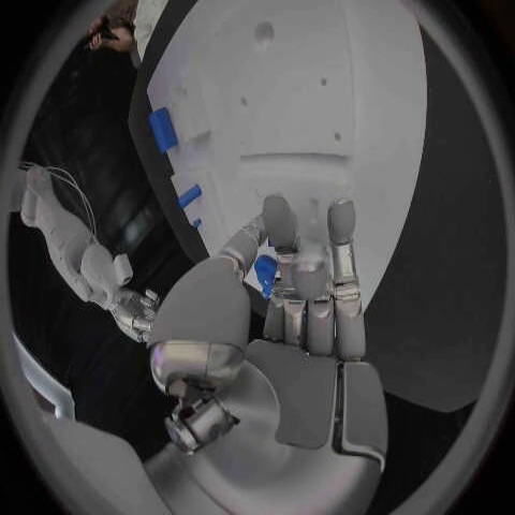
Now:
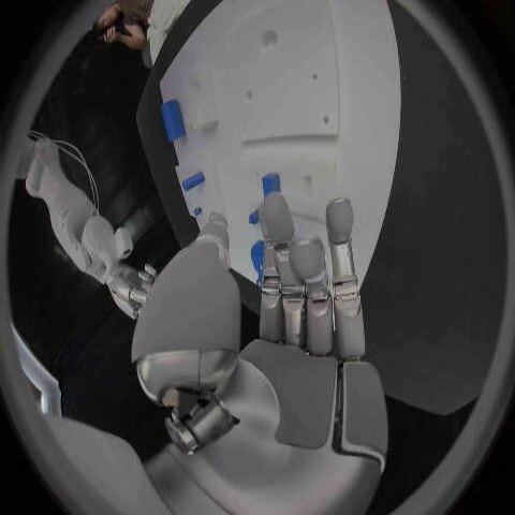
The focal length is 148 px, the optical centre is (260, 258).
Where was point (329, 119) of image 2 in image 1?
[342, 136]
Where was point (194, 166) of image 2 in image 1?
[190, 178]
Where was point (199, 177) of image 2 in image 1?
[195, 190]
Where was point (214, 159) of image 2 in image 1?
[210, 172]
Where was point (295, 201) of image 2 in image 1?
[301, 224]
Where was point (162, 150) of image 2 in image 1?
[156, 159]
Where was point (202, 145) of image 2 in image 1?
[196, 156]
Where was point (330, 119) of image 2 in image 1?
[343, 136]
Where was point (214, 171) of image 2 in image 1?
[211, 185]
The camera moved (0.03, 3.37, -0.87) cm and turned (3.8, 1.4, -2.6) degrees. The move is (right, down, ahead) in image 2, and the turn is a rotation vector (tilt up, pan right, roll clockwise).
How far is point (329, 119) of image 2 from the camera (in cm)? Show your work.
In image 1: (342, 136)
Lens distortion: too large to triangulate
Depth ≈ 9.8 cm
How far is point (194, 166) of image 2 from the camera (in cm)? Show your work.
In image 1: (190, 178)
Lens distortion: too large to triangulate
Depth ≈ 22.3 cm
